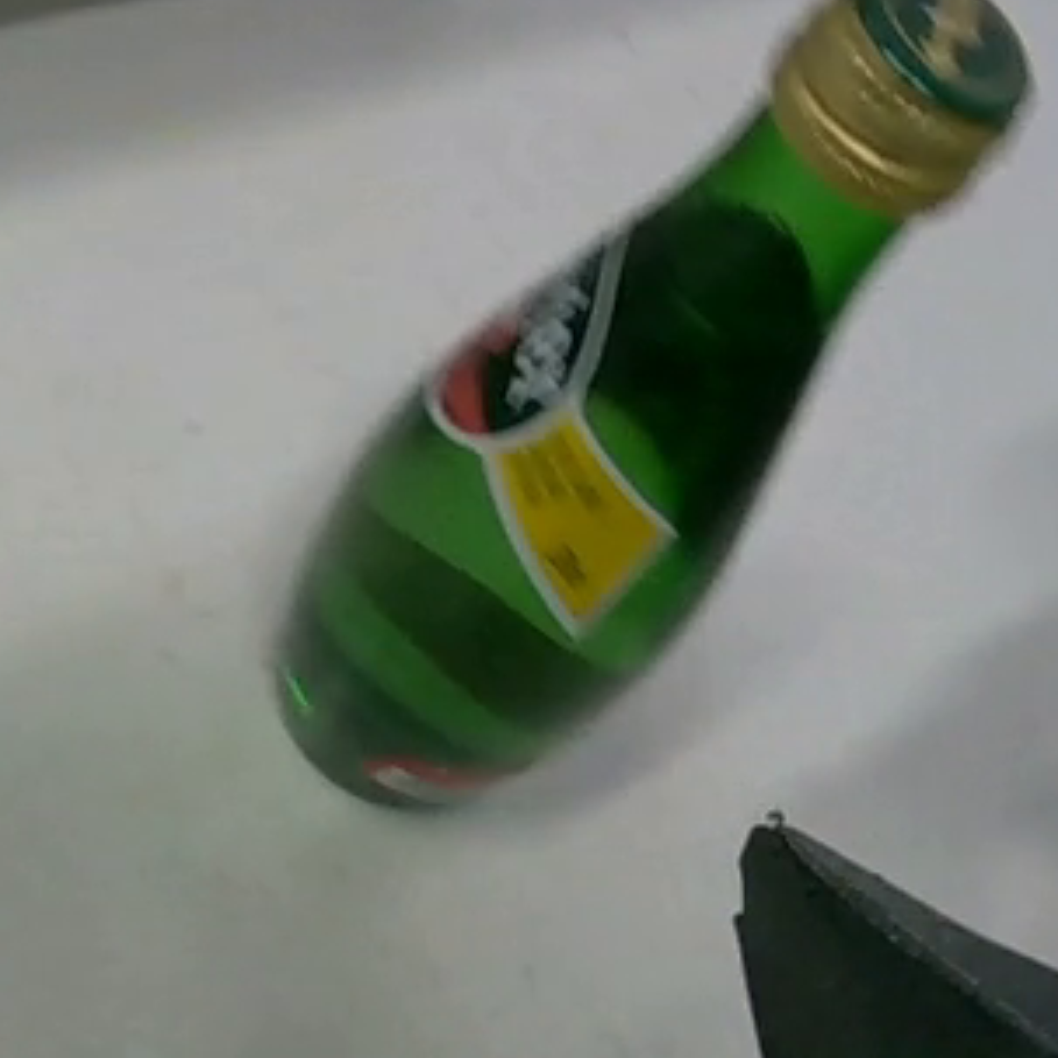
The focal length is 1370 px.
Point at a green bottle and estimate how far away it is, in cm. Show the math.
Location: (539, 518)
Opposite edges: (546, 279), (756, 489)
Apparent span = √((756 − 546)² + (489 − 279)²) = 297 px
Actual span ≈ 4.7 cm
Distance = focal length × actual span ÷ apparent span = 1370 × 4.7 ÷ 297 = 21.7 cm
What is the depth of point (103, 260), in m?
0.34
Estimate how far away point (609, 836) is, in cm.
31.8
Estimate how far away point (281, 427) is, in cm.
33.5
